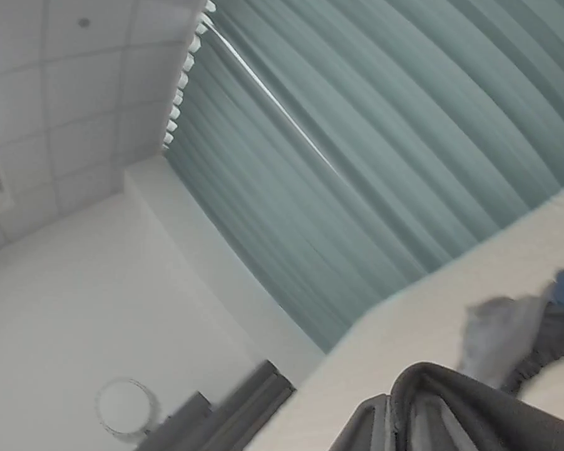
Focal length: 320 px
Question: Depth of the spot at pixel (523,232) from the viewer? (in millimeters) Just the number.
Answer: 931

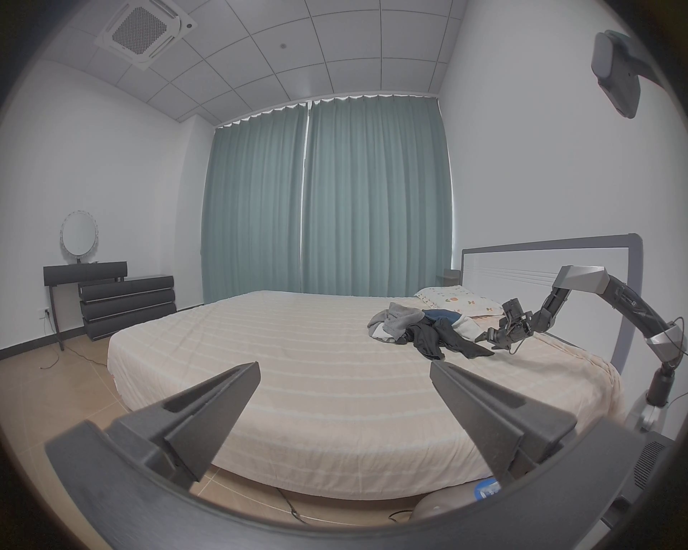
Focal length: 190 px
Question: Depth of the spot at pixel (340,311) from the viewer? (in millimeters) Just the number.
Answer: 1194

